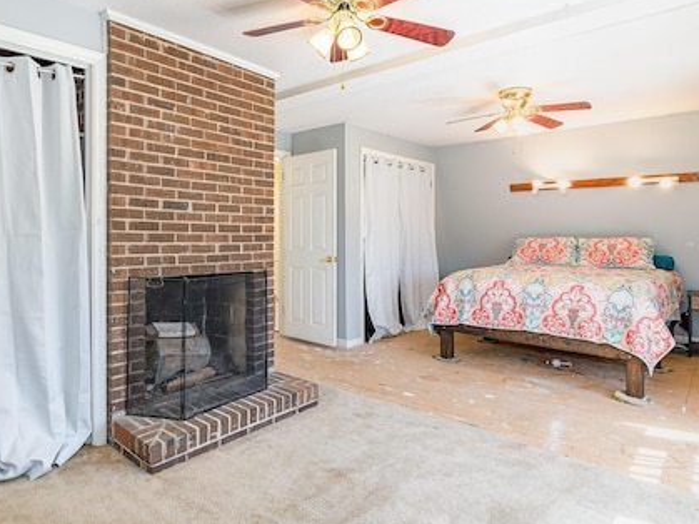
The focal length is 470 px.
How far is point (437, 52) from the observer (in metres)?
3.11

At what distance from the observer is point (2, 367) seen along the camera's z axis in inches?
81.2

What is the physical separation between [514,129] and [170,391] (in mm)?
3595

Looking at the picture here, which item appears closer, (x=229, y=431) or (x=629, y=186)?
(x=229, y=431)

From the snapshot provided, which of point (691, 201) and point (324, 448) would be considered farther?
point (691, 201)

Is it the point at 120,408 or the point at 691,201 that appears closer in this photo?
the point at 120,408

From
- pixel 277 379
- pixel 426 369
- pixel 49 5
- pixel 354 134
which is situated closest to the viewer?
pixel 49 5

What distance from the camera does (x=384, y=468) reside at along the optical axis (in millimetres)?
2316

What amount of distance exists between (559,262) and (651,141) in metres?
1.52

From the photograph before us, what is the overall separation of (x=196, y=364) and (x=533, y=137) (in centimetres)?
476

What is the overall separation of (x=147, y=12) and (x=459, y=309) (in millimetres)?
3274

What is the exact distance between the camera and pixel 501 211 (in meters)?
6.03

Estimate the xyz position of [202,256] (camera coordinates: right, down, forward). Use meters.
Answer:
(-0.94, -0.04, 2.87)

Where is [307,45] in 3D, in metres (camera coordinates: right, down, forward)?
(-0.28, -1.38, 2.95)

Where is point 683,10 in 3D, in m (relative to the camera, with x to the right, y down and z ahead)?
(1.73, -1.32, 2.64)

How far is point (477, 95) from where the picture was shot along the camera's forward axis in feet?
13.3

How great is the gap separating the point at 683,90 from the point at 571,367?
2.48 metres

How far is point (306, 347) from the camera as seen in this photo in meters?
4.73

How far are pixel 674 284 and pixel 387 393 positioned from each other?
309 cm

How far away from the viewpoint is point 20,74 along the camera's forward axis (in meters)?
2.10

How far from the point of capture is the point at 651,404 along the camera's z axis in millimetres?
3385

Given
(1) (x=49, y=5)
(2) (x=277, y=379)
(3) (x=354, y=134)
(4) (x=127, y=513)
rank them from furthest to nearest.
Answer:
(3) (x=354, y=134)
(2) (x=277, y=379)
(1) (x=49, y=5)
(4) (x=127, y=513)

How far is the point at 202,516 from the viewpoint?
1.85 meters
